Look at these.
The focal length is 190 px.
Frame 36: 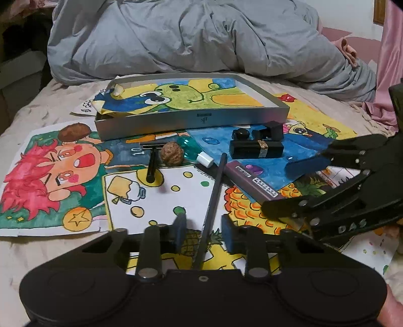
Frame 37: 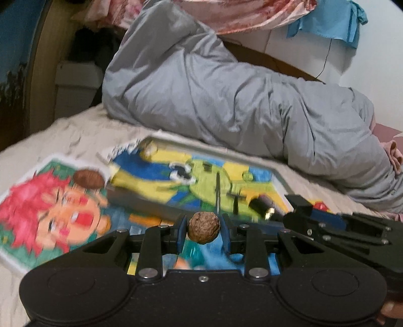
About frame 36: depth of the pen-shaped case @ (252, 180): 0.201 m
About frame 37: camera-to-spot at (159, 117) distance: 0.604 m
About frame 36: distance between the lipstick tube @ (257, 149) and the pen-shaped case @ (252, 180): 0.066 m
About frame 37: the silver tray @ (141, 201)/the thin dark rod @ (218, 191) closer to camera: The silver tray
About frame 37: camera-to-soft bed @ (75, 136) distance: 0.408 m
